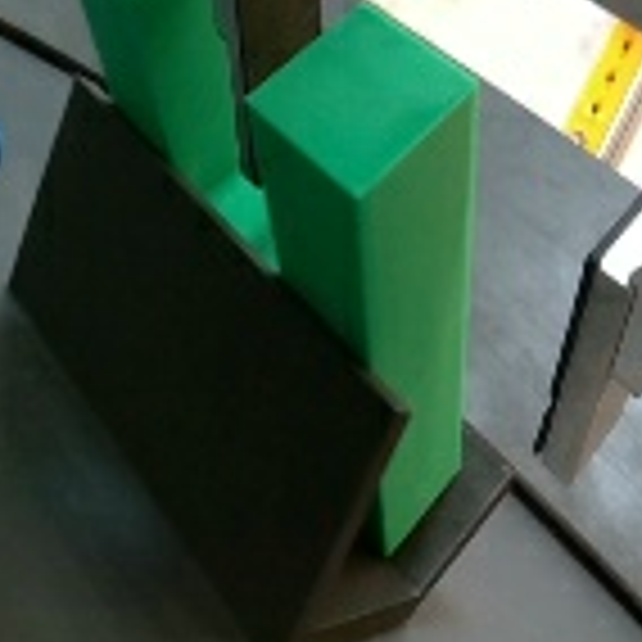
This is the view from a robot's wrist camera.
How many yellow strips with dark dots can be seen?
There is one yellow strip with dark dots.
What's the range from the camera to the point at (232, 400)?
It's about 0.154 m away.
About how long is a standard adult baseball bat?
Around 85 centimeters
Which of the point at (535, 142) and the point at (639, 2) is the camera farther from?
My answer is the point at (535, 142).
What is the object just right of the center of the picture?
It is an upright green block with a square top.
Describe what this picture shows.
A close view shows green upright block shapes standing behind a dark slanted panel on a grey surface, with a bright area and a yellow strip at the top right.
